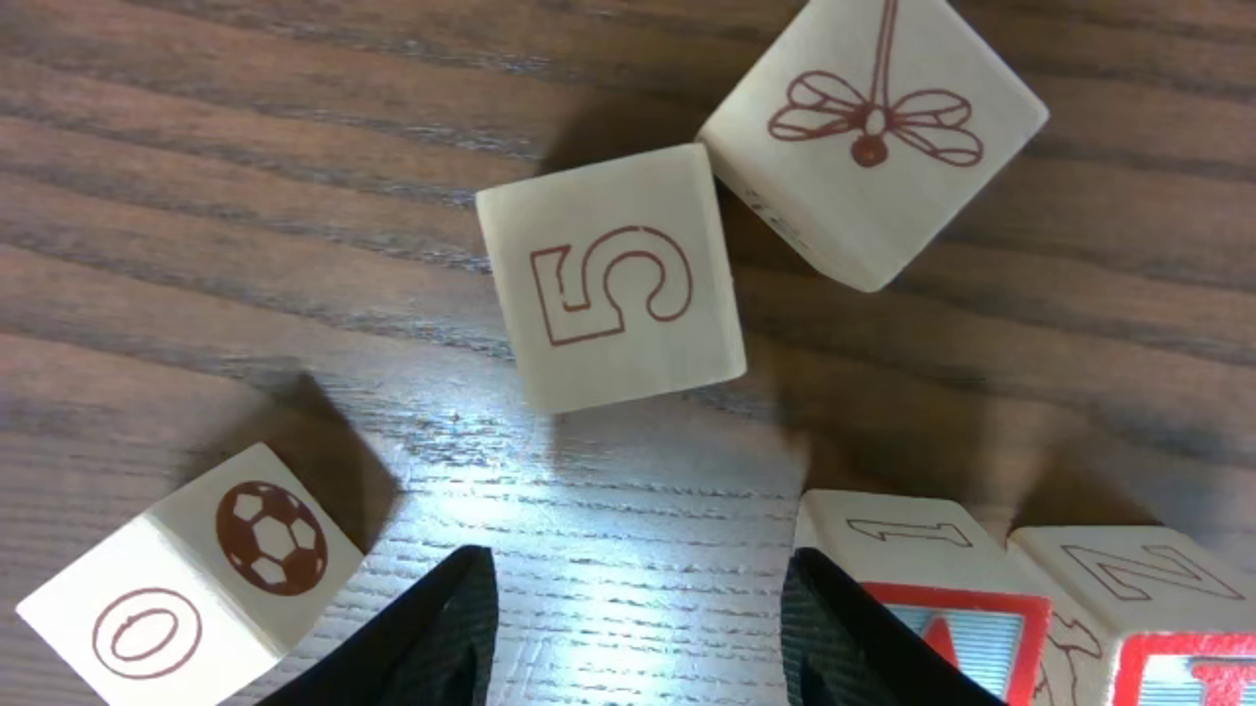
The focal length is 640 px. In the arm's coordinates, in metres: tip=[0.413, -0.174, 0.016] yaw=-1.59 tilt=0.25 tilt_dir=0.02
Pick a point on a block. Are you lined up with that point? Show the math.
Block: pixel (878, 114)
Spot straight below the gripper: (628, 507)
Error right in the image ≈ 0.029 m
Error up in the image ≈ 0.065 m
Image right, in the arm's axes = (cos(yaw), sin(yaw)) = (cos(-1.59), sin(-1.59)) = (-0.019, -1.000)
Image up, in the arm's axes = (-sin(yaw), cos(yaw)) = (1.000, -0.019)
Move = error right * image right + error up * image up = 0.029 * (-0.019, -1.000) + 0.065 * (1.000, -0.019) = (0.064, -0.030) m
Target = tip + move = (0.413, -0.174) + (0.064, -0.030) = (0.477, -0.204) m
Length of the move = sqrt(0.064^2 + (-0.030)^2) = 0.071 m
Lined up (within 0.02 m)? 0.071 >= 0.02, so no
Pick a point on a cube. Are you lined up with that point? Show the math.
Cube: pixel (1152, 620)
Spot straight below the gripper: (628, 507)
Error right in the image ≈ 0.076 m
Error up in the image ≈ -0.004 m
Image right, in the arm's axes = (cos(yaw), sin(yaw)) = (cos(-1.59), sin(-1.59)) = (-0.019, -1.000)
Image up, in the arm's axes = (-sin(yaw), cos(yaw)) = (1.000, -0.019)
Move = error right * image right + error up * image up = 0.076 * (-0.019, -1.000) + (-0.004) * (1.000, -0.019) = (-0.005, -0.076) m
Target = tip + move = (0.413, -0.174) + (-0.005, -0.076) = (0.408, -0.250) m
Length of the move = sqrt((-0.005)^2 + (-0.076)^2) = 0.076 m
Lined up (within 0.02 m)? 0.076 >= 0.02, so no
